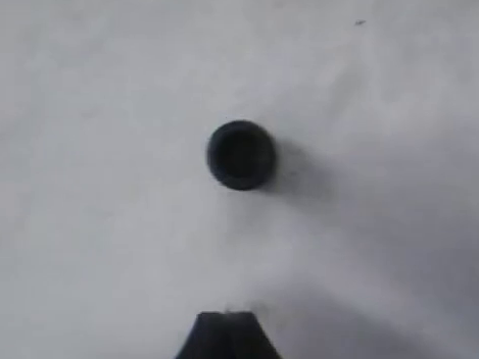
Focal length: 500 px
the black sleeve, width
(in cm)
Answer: 1.8
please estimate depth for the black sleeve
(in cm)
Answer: 12.9
